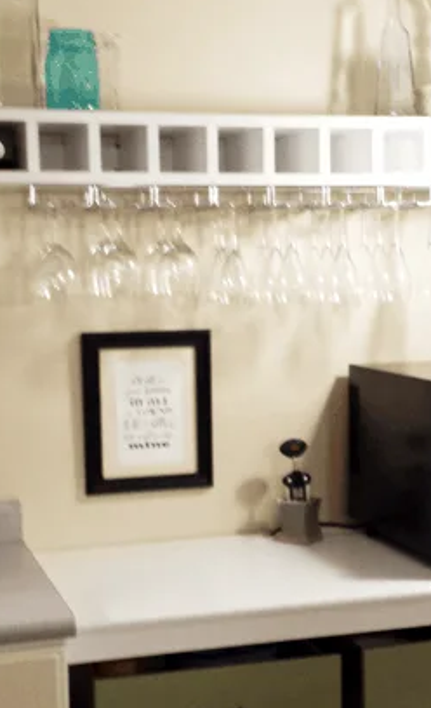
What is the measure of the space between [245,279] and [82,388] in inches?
16.9

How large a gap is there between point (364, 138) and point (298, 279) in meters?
0.35

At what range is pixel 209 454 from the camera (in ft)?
9.00

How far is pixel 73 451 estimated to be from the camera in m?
2.67

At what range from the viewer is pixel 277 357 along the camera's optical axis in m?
2.80

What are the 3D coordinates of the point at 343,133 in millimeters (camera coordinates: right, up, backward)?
(269, 463, -2632)

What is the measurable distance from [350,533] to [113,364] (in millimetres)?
652

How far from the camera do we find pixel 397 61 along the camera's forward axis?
274 cm

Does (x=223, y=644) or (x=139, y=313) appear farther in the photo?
(x=139, y=313)

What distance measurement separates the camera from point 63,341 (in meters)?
2.66

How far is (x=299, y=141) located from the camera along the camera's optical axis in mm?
2621

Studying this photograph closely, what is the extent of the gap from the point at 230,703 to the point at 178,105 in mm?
1261

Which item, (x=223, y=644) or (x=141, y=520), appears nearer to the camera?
(x=223, y=644)

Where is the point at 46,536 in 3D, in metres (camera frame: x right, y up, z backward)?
(-0.36, -0.39, -2.66)

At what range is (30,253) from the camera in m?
2.63

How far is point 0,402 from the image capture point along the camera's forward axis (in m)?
2.62

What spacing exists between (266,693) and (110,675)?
0.93ft

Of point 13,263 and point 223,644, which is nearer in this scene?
point 223,644

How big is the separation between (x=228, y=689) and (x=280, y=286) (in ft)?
3.11

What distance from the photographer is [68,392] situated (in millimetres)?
2667

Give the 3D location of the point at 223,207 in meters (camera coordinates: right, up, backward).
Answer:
(0.02, 0.32, -2.72)
